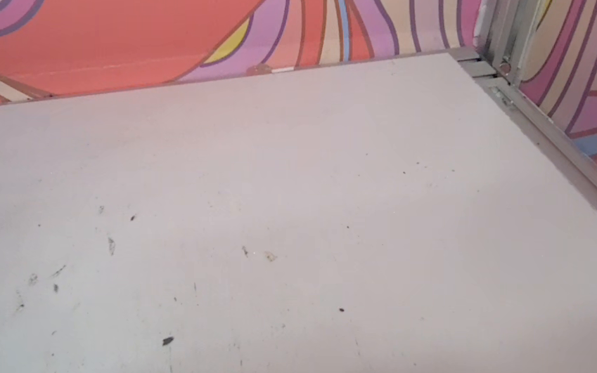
[request] how far apart the surface at 133,269 and the surface at 492,166
Report lengths in cm. Roughly is fine. Tell me briefly.
[reply] Somewhere around 23 centimetres.
[request] Please tell me the depth of the surface at 153,44 as seen from the camera. Report lengths in cm. Roughly is fine. Tell me briefly.
[reply] 41 centimetres from the camera.
[request] how far apart the surface at 81,164 and the surface at 143,42
Report lengths in cm. Roughly is fine. Answer in a sentence.
[reply] I'd say 14 centimetres.
